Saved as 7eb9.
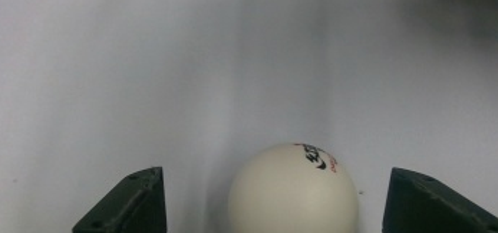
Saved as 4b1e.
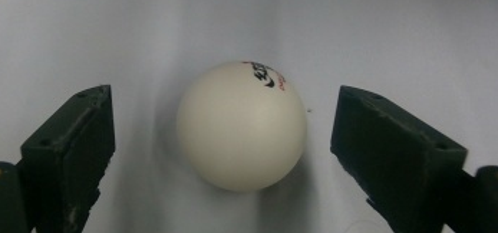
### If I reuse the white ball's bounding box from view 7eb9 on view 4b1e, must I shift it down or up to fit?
Up

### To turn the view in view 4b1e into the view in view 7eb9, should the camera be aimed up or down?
Up

